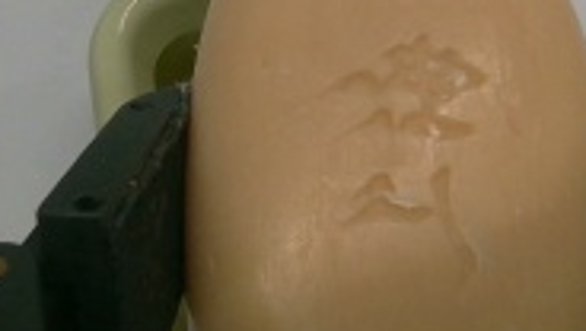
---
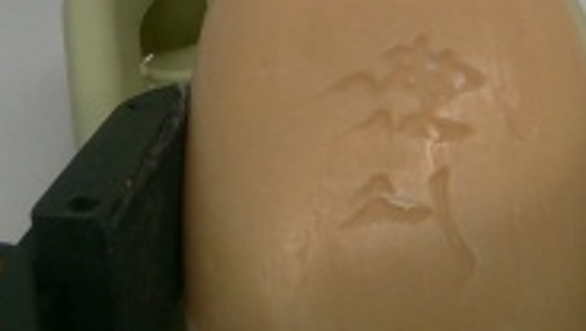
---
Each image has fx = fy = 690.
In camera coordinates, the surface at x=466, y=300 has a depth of 7.3 cm.
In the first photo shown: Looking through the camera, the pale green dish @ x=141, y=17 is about 14.1 cm away.
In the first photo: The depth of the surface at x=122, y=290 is 7.1 cm.
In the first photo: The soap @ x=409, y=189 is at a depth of 7.6 cm.
